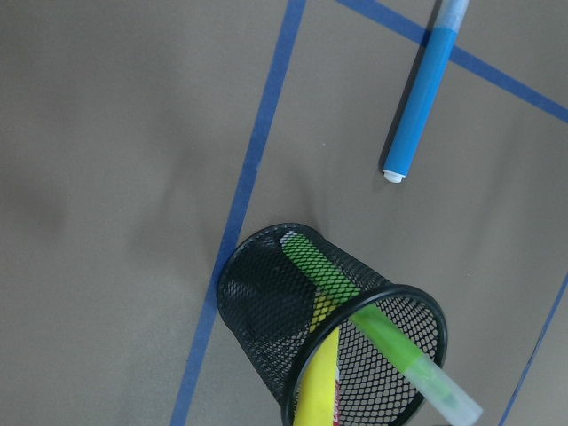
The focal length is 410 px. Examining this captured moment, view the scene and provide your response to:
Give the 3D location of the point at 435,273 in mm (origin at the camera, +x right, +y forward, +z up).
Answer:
(122, 333, -48)

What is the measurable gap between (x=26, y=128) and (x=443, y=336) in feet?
0.701

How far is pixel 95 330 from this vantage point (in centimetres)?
21.9

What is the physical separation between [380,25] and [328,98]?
2.08 inches

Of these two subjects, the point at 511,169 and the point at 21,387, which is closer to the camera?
the point at 21,387

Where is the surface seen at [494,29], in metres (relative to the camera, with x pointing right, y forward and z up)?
(0.145, 0.283, 0.128)

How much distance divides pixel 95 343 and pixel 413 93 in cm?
23.6

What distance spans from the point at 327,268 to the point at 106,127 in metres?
0.126

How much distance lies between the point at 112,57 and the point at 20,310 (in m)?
0.128

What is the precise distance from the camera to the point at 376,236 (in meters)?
0.291

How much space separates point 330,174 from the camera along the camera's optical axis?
0.256m

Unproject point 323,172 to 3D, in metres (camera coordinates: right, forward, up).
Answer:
(0.024, 0.254, 0.026)

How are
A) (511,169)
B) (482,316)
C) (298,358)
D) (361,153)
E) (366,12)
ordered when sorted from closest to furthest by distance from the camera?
(298,358) → (366,12) → (361,153) → (511,169) → (482,316)

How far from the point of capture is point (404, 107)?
0.877ft

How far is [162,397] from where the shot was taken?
0.250 m

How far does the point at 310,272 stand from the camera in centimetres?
21.2

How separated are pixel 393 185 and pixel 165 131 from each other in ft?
0.514

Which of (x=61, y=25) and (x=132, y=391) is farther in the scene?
(x=132, y=391)

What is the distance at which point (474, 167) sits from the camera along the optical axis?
316 millimetres

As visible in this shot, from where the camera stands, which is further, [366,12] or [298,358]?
[366,12]

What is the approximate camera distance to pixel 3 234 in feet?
0.608

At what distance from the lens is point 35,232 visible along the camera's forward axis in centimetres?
19.1

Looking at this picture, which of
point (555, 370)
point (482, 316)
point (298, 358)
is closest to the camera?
point (298, 358)
